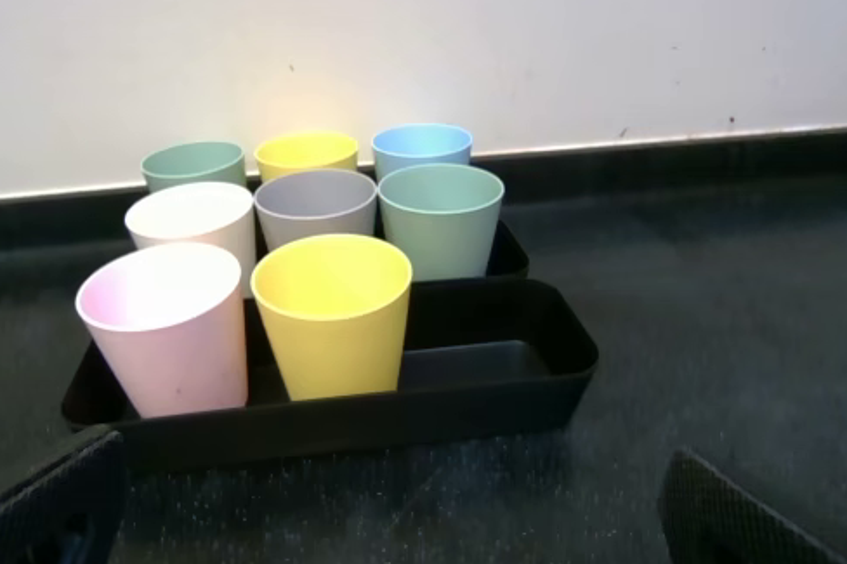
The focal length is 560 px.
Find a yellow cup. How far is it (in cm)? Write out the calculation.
Position in the image: (332, 280)
Edges: (326, 234), (344, 395)
Span in pixels = √((344 - 326)² + (395 - 234)²) = 162 px
Actual span ≈ 8.3 cm
Depth = focal length · actual span / span in pixels = 560 · 8.3 / 162 = 28.7 cm
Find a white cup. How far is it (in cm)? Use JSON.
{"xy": [193, 212], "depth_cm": 35.7}
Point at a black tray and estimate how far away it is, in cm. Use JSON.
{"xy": [502, 356], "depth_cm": 33.5}
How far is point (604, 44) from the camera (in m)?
0.464
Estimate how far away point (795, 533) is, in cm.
7.0
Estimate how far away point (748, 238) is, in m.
0.439
